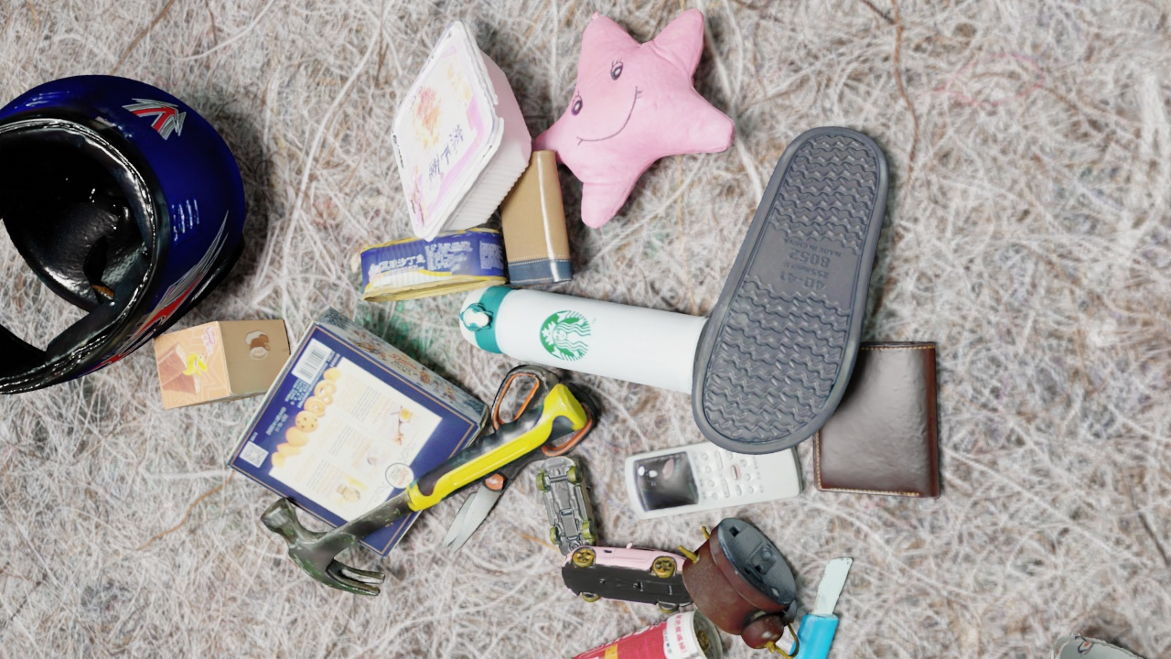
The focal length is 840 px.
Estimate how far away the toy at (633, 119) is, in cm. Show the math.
Edges: (532, 147), (703, 40)
Actual size parallel to the image plane ≈ 17.1 cm
Apparent size = sqrt((703 - 532)^2 + (147 - 40)^2) = 202 px
Depth = focal length * actual size / apparent size = 840 * 17.1 / 202 = 71.1 cm
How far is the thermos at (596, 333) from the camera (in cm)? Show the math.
Edges: (462, 307), (696, 353)
Actual size parallel to the image plane ≈ 20.8 cm
Apparent size = sqrt((696 - 462)^2 + (353 - 307)^2) = 238 px
Depth = focal length * actual size / apparent size = 840 * 20.8 / 238 = 73.4 cm
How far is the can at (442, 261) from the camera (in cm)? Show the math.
Edges: (362, 275), (502, 255)
Actual size parallel to the image plane ≈ 13.4 cm
Apparent size = sqrt((502 - 362)^2 + (275 - 255)^2) = 141 px
Depth = focal length * actual size / apparent size = 840 * 13.4 / 141 = 79.8 cm
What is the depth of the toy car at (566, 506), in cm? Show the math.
Edges: (553, 457), (576, 548)
Actual size parallel to the image plane ≈ 8.5 cm
Apparent size = sqrt((576 - 553)^2 + (548 - 457)^2) = 94 px
Depth = focal length * actual size / apparent size = 840 * 8.5 / 94 = 76.0 cm
